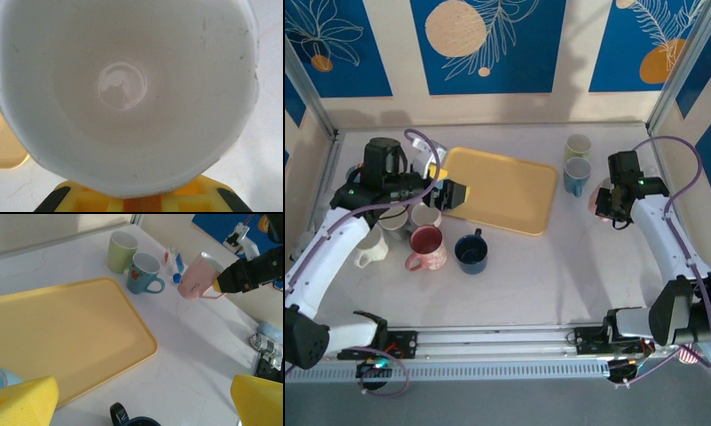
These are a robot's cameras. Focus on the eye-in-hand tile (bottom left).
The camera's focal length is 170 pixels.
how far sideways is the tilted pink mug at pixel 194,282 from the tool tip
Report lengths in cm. right by 12.6 cm
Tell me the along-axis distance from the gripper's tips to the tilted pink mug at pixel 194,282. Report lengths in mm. 359 mm
